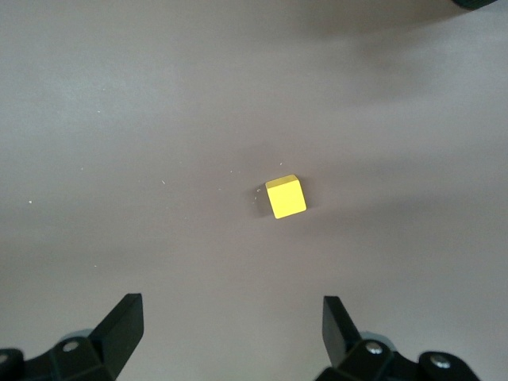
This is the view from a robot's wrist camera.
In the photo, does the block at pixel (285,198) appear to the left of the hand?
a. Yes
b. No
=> b.
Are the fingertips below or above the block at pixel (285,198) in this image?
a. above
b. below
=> b.
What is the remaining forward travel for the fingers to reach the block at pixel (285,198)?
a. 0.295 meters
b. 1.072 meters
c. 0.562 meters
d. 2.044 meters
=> a.
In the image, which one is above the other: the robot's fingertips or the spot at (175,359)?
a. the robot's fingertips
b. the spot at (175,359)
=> a.
